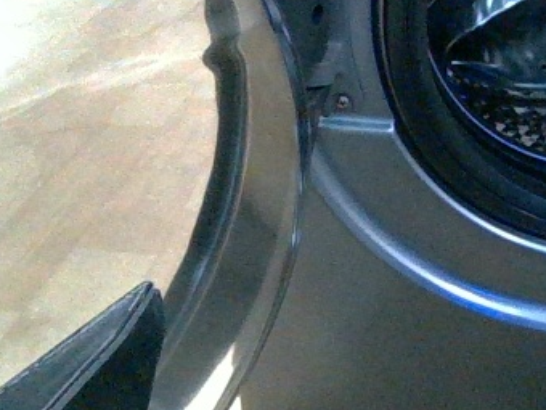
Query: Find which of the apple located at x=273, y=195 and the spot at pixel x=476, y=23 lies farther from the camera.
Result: I can't spot any apple.
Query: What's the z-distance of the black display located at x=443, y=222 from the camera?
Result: The camera can't see the black display from here.
Query: What's the distance from my viewpoint to the spot at pixel x=413, y=60?
Result: Its depth is about 42.5 cm.
Query: what depth is the washer located at x=485, y=328 at
Result: Roughly 53.7 cm from the viewpoint.
Query: Is the spot at pixel x=297, y=113 at less than 34 cm from the camera? True or false?
Result: true
